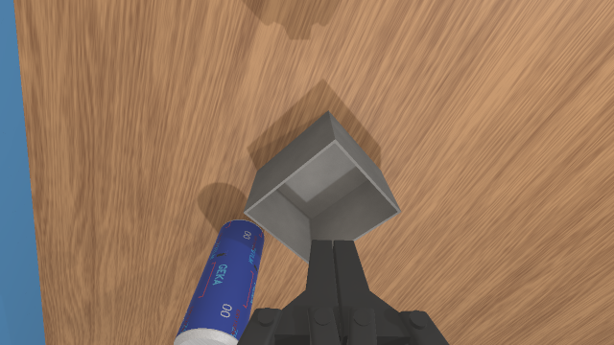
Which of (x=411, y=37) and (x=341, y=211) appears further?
(x=341, y=211)

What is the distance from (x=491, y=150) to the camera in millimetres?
271

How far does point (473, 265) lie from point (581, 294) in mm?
178

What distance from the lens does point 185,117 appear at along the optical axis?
0.254 meters

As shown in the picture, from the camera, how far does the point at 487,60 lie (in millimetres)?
230

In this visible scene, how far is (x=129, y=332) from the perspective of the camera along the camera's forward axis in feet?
1.383

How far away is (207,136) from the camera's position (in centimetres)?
26.3

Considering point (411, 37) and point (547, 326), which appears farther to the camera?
point (547, 326)

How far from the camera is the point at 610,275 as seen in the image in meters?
0.360

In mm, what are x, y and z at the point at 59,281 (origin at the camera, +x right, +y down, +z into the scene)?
(-332, 146, 364)

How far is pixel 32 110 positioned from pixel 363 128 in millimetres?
308

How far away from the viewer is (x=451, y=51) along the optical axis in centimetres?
22.6

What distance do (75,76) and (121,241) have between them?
19.3cm

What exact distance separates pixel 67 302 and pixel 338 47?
1.619 ft

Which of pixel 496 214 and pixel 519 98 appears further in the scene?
pixel 496 214

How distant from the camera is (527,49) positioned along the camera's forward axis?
0.226 meters

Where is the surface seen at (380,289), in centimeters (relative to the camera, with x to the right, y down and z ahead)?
(10.1, 16.2, 37.4)
